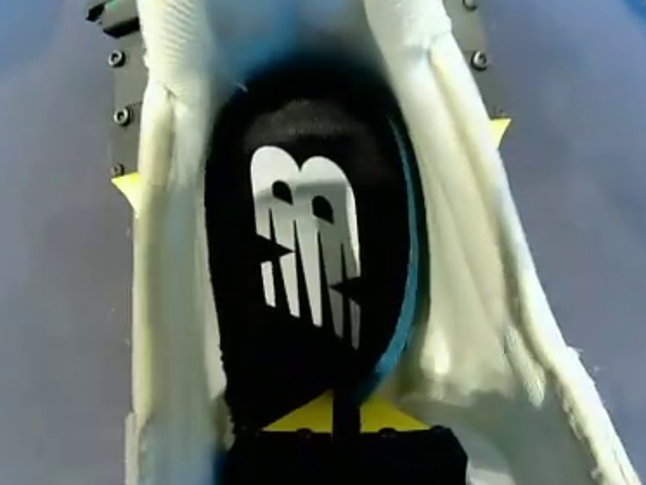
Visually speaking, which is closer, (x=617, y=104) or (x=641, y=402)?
(x=641, y=402)

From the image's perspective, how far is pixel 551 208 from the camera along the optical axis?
14.9 centimetres

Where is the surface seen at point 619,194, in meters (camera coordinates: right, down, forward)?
(0.161, -0.028, 0.151)

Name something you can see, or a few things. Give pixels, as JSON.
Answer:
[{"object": "black insole", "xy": [309, 245]}]

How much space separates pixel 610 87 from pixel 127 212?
0.916 ft

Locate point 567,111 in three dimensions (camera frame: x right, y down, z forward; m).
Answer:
(0.131, -0.073, 0.157)

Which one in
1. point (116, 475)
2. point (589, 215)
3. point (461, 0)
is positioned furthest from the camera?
point (589, 215)

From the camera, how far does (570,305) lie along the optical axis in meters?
0.142

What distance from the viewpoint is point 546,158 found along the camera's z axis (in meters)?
0.153

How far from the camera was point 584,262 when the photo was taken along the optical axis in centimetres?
14.5

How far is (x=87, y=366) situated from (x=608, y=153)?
288mm

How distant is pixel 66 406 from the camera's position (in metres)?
0.131

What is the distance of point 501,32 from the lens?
0.164 meters

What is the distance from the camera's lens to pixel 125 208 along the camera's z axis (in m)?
0.146

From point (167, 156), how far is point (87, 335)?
0.122m

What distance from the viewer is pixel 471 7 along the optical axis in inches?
3.46

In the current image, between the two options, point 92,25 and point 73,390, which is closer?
point 73,390

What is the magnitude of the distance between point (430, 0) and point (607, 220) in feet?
0.549
